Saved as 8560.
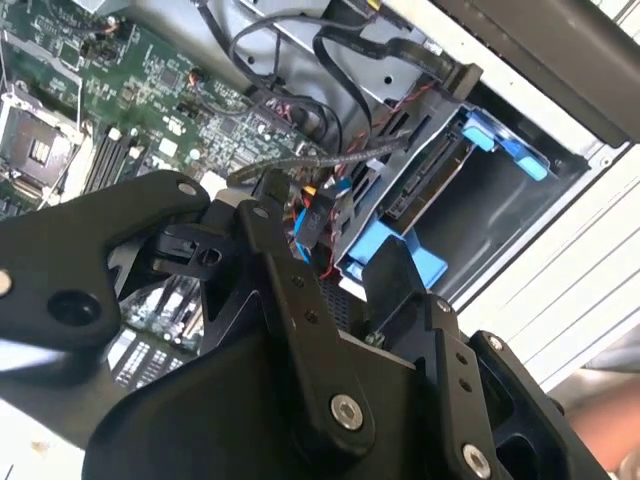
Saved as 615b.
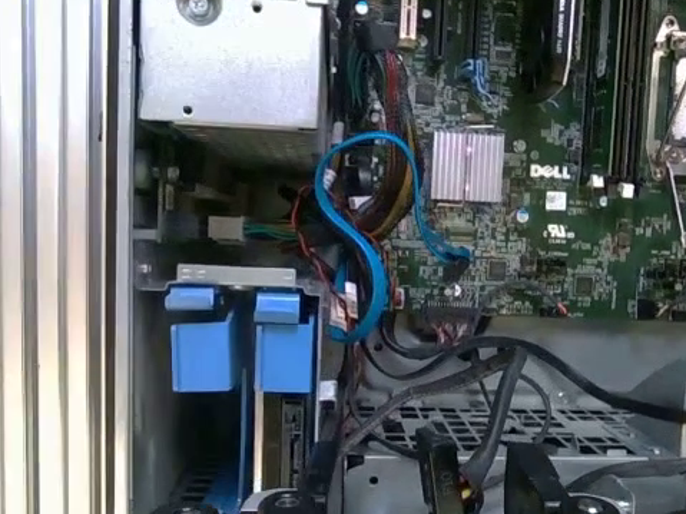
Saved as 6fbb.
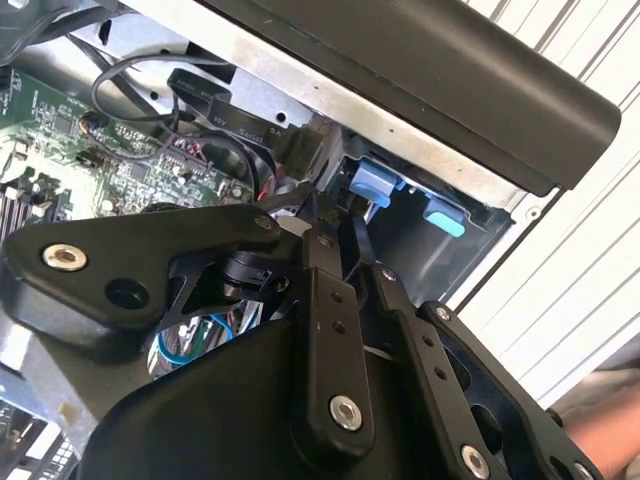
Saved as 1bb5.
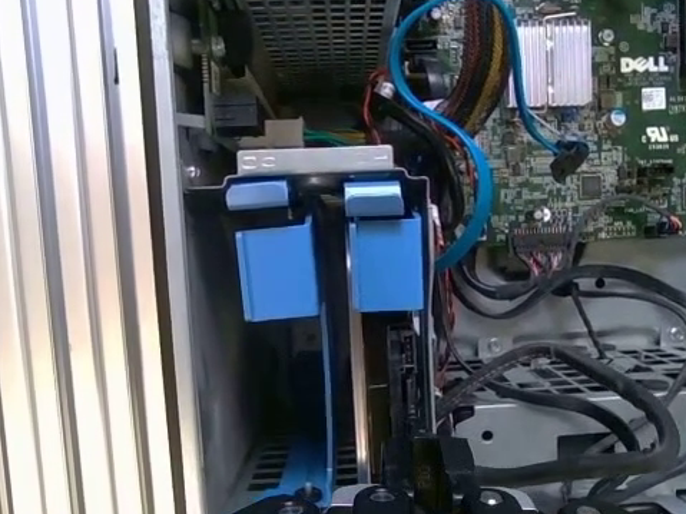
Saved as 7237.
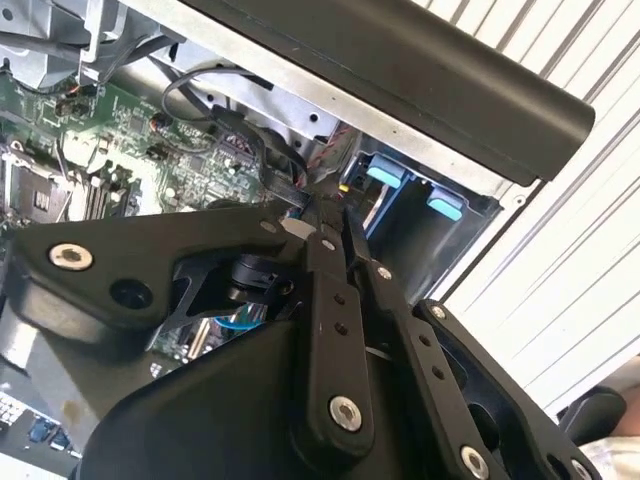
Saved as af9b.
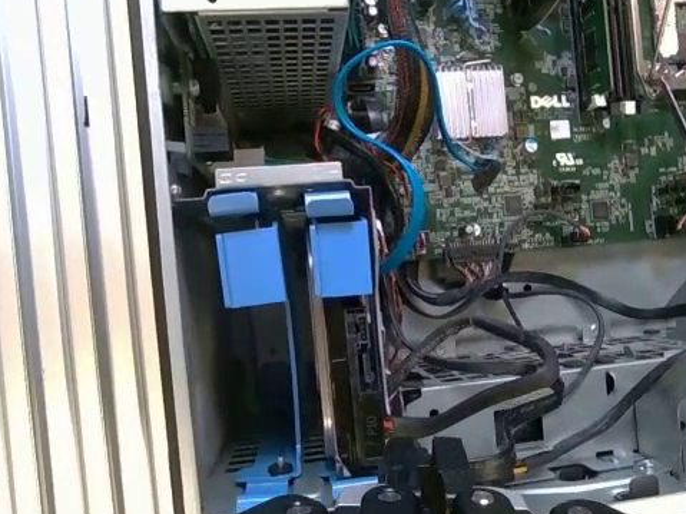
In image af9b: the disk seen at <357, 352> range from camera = 204 mm
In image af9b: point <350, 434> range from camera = 202 mm
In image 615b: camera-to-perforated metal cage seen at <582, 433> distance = 311 mm
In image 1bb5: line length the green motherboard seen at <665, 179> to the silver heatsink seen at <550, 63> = 88 mm
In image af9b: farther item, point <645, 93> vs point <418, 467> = Point <645, 93>
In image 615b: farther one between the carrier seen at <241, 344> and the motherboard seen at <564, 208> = The motherboard
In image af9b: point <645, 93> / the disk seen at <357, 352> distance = 280 mm
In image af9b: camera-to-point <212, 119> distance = 233 mm
